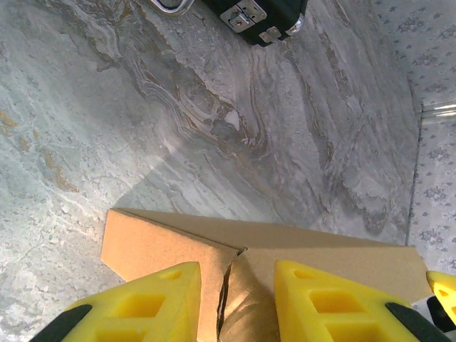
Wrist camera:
You point straight at the metal handle seen at (164, 11) after moving 0.060 m left and 0.093 m up.
The sideways and vertical offset from the gripper's axis to the box seen at (236, 253) is 0.001 m right and 0.003 m up.
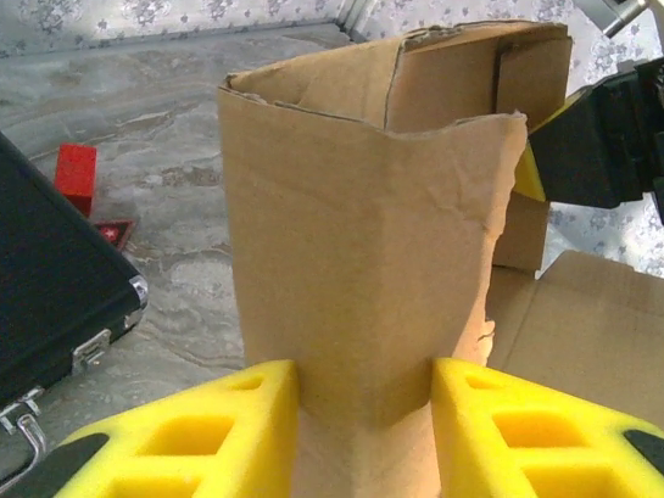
You point straight at the box seen at (372, 154) after moving 0.001 m right and 0.048 m up.
